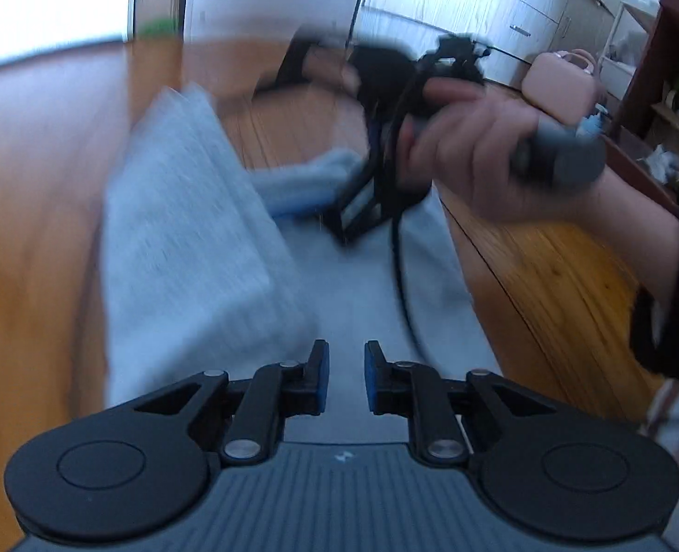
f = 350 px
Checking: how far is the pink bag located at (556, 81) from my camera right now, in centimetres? Somewhere near 87.4 cm.
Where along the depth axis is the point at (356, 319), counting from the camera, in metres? Around 0.229 m.
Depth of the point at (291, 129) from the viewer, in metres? Depth: 0.393 m.
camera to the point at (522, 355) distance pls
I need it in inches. Estimated at 9.6 in.
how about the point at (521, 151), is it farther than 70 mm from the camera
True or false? true
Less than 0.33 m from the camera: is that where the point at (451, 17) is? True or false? false
